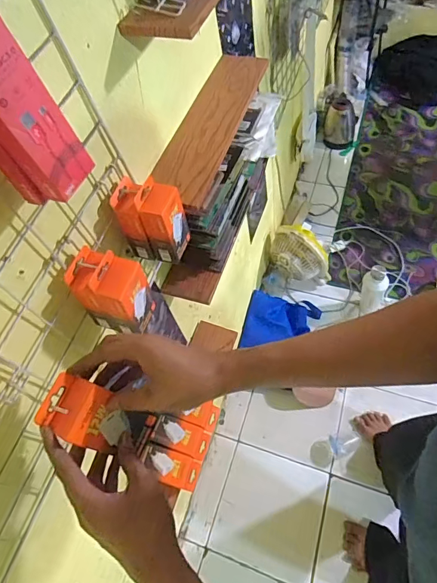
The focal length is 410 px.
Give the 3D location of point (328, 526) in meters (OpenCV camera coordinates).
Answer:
(0.311, 0.653, 1.256)

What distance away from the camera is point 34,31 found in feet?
1.23

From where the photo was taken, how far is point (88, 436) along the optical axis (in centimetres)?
42.8

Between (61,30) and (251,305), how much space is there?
1175 mm

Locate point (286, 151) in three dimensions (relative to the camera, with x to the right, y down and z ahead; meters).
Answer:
(0.285, -0.588, 1.667)

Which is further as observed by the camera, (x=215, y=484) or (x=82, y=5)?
(x=215, y=484)

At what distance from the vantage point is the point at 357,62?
2.07 m

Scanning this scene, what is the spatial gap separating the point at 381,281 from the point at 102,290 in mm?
1086

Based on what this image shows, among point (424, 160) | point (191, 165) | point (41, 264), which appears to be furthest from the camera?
point (424, 160)

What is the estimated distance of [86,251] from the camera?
1.686 feet

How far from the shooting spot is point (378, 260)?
1628mm

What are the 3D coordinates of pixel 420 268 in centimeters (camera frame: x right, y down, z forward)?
(77.3, -9.7, 157.5)

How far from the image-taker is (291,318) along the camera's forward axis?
1.51 meters

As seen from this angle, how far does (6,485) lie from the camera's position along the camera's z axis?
514 millimetres

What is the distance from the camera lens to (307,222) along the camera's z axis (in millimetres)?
1784

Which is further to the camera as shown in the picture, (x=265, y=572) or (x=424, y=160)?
(x=424, y=160)

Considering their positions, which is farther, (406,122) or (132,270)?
(406,122)

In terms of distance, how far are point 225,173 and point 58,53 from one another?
0.35 meters

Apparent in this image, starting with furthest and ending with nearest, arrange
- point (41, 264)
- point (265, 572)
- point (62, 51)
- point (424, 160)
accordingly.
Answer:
point (424, 160) > point (265, 572) > point (41, 264) > point (62, 51)

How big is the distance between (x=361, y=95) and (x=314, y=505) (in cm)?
197.9

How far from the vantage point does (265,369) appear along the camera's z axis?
401 millimetres

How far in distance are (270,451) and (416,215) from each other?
1136mm

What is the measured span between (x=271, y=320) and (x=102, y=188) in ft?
3.45
